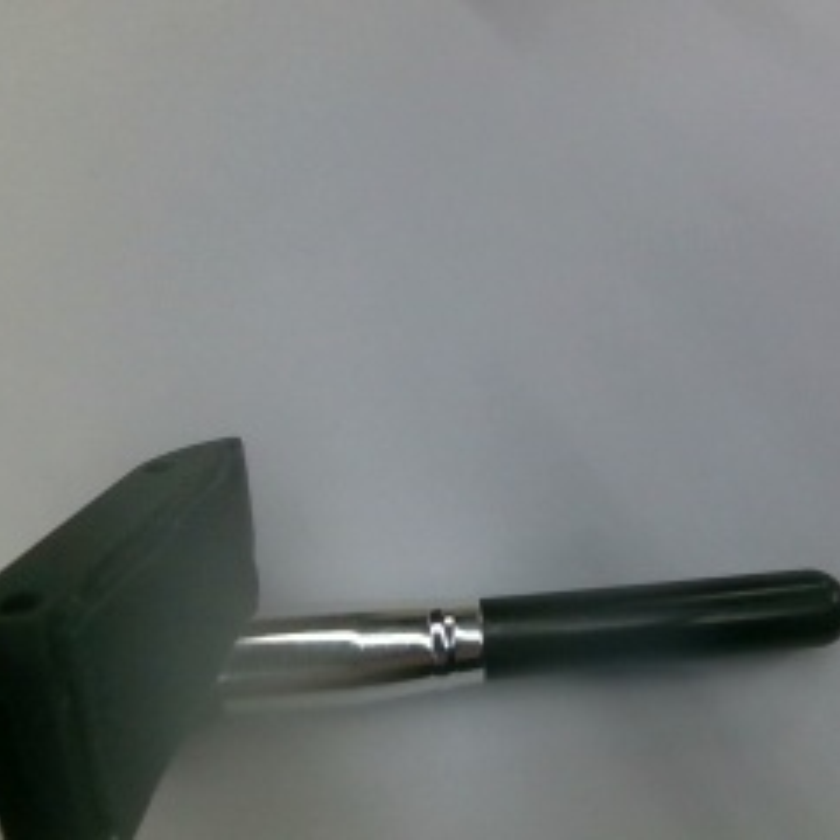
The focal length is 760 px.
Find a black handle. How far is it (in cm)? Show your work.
Pixel: (551, 631)
Edge pixels: (661, 585), (668, 654)
Size in pixels = sqrt((668 - 661)^2 + (654 - 585)^2) = 69 px
True size ≈ 1.4 cm
Depth = focal length * true size / size in pixels = 760 * 1.4 / 69 = 15.4 cm
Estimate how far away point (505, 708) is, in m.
0.162
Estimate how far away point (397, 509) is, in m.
0.177
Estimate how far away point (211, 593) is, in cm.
8.2
